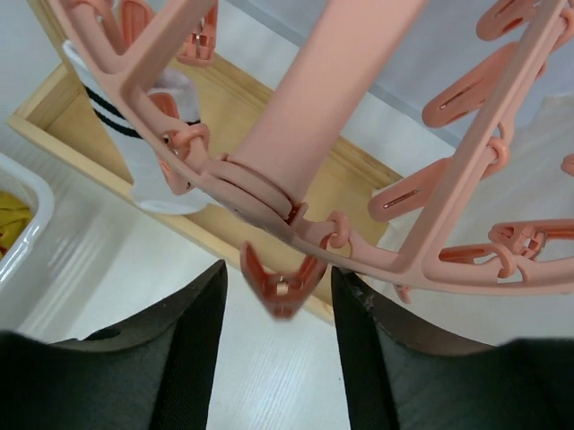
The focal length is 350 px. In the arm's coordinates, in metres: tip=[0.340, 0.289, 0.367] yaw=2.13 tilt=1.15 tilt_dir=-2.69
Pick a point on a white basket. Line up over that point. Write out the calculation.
White basket: pixel (19, 181)
Going straight down, the gripper lands at: (220, 297)
Gap right in the image ≈ -0.221 m
Gap up in the image ≈ 0.112 m
Image right, in the arm's axes = (cos(yaw), sin(yaw)) = (cos(2.13), sin(2.13)) = (-0.531, 0.848)
Image up, in the arm's axes = (-sin(yaw), cos(yaw)) = (-0.848, -0.531)
Move = gap right · image right + gap up · image up = -0.221 · (-0.531, 0.848) + 0.112 · (-0.848, -0.531) = (0.022, -0.247) m
Goal = tip + move = (0.340, 0.289) + (0.022, -0.247) = (0.362, 0.042) m
Length of the move = √(0.022² + (-0.247)²) = 0.248 m
Lined up to begin with (within 0.02 m)? 0.248 ≥ 0.02, so no
